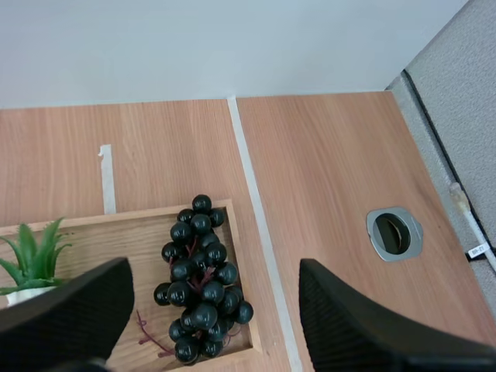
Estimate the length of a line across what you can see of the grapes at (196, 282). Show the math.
Real size ≈ 13.5 cm
Edge pixels: (177, 215), (218, 354)
Apparent size = √((218 − 177)² + (354 − 215)²) = 145 px
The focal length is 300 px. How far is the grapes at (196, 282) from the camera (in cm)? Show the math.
Depth = focal length × real size / apparent size = 300 × 13.5 / 145 = 27.9 cm
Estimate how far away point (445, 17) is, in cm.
35.9
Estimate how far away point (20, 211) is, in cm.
30.7
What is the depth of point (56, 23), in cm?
26.0
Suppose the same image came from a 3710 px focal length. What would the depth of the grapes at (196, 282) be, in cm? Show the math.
Depth = focal length × real size / apparent size = 3710 × 13.5 / 145 = 345.4 cm
